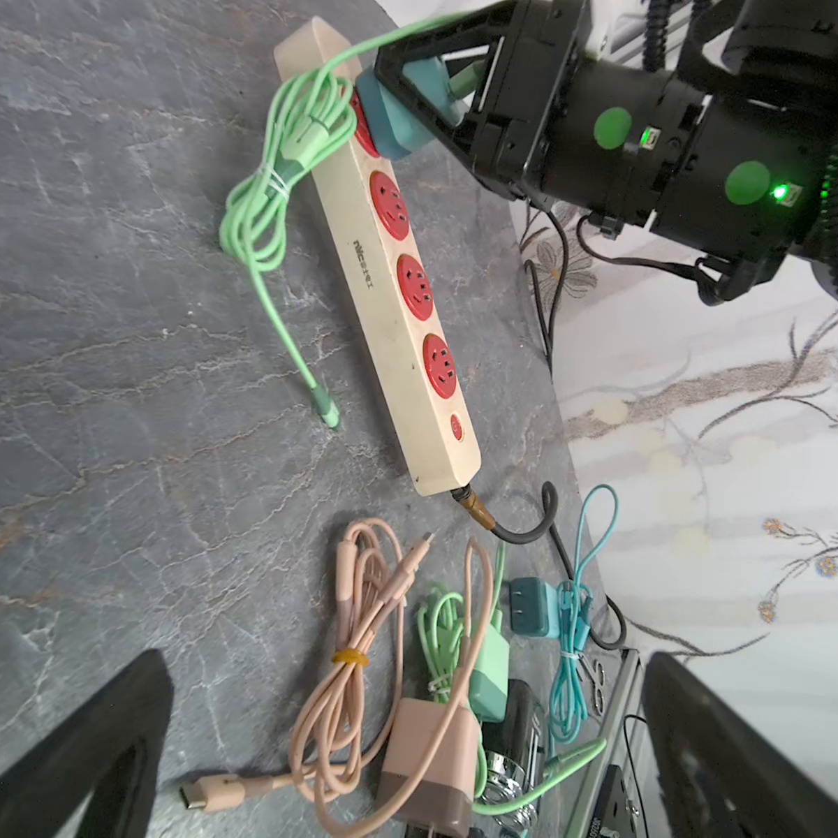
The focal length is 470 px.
- the beige power strip from fingertips, gripper axes: left 2.9 cm, up 8.1 cm, forward 20.9 cm
